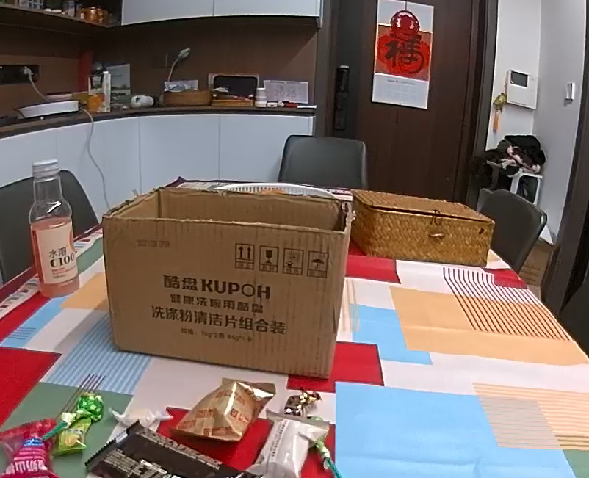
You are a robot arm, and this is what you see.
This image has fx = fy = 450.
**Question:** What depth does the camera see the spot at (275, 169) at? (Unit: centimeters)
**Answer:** 230.0 cm

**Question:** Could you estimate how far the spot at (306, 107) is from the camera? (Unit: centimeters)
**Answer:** 232.0 cm

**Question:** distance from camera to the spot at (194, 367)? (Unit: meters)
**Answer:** 0.436 m

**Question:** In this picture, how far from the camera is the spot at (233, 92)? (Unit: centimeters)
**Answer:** 242.3 cm

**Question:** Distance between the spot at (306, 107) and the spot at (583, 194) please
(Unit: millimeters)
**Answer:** 1429 mm

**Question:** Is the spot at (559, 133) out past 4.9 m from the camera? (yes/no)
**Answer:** No

